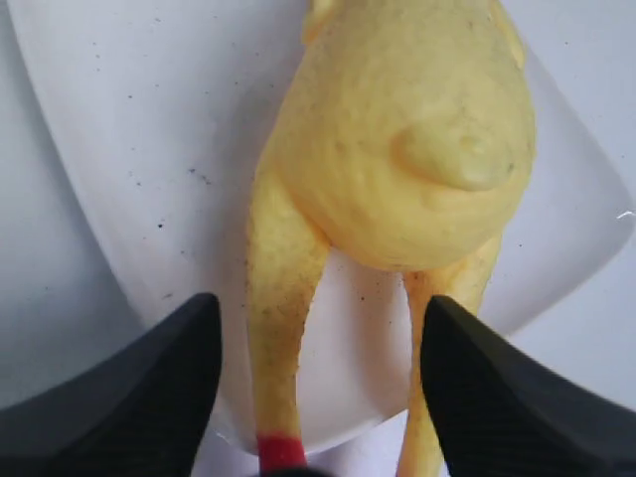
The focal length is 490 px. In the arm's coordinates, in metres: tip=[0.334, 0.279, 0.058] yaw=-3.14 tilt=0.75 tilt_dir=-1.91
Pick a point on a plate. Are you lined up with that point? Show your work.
Plate: at (120, 149)
Going straight down, the gripper lands at: (299, 359)
Gap right in the image ≈ -0.059 m
Gap up in the image ≈ 0.075 m
Image right, in the arm's axes = (cos(yaw), sin(yaw)) = (cos(-3.14), sin(-3.14)) = (-1.000, -0.002)
Image up, in the arm's axes = (-sin(yaw), cos(yaw)) = (0.002, -1.000)
Move = gap right × image right + gap up × image up = -0.059 × (-1.000, -0.002) + 0.075 × (0.002, -1.000) = (0.059, -0.075) m
New position = tip + move = (0.334, 0.279) + (0.059, -0.075) = (0.393, 0.204) m
Distance to move = √(0.059² + (-0.075)²) = 0.095 m
Lined up (within 0.02 m)? 0.095 ≥ 0.02, so no
